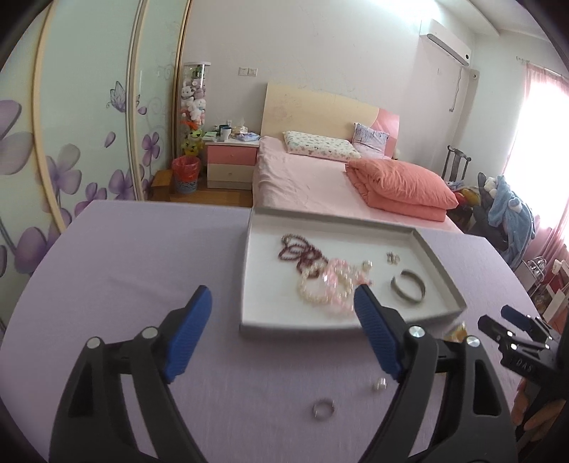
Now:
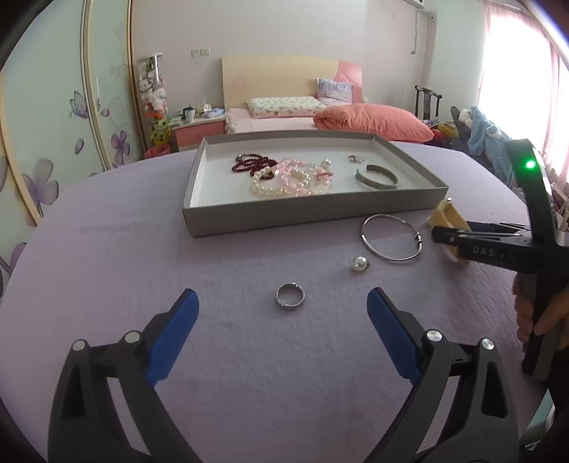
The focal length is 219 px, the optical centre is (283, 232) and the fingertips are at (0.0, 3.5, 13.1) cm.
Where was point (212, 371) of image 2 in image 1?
[257, 457]
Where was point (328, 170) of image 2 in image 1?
[368, 277]
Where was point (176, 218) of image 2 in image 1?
[223, 309]
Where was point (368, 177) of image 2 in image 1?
[402, 288]
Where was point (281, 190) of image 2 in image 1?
[327, 301]
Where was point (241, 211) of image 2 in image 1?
[294, 333]
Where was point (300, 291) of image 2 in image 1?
[332, 407]
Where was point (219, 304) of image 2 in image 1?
[267, 408]
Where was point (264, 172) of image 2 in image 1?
[311, 271]
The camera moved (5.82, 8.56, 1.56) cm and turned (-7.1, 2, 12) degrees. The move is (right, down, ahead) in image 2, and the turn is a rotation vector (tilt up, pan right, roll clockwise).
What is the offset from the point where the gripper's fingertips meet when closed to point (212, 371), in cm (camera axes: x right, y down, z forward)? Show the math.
Same point in image 1: (257, 457)
Lens distortion: too large to triangulate
Estimated depth ≈ 11.3 cm
Right of the camera ≈ -4.5 cm
Down from the camera ≈ 8.8 cm
From the fingertips = (right, down, depth) − fingertips = (-4.5, 8.8, 11.3) − (0.0, 3.5, 13.1) = (-4.5, 5.3, -1.8) cm
Between the fingers? no
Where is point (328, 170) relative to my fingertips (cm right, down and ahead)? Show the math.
Same point in image 1: (368, 277)
Lens distortion: small
Without the rotation = (368, 277) rotated by (7.1, -2, -12) degrees = (363, 232)
Shift in y = 232 − 170 = 62 px
Pixels from centre = 232 − 232 = 0 px
Depth = (focal length × move down − pixels from centre × move ahead) / shift = (219 × 8.56 − 0 × 1.56) / 62 = (1874.64 − 0) / 62 = 1874.64 / 62 = 30.2 cm
Right of the camera ≈ 6.4 cm
Down from the camera ≈ -8.9 cm
From the fingertips = (right, down, depth) − fingertips = (6.4, -8.9, 30.2) − (0.0, 3.5, 13.1) = (6.4, -12.4, 17.1) cm
Between the fingers? no
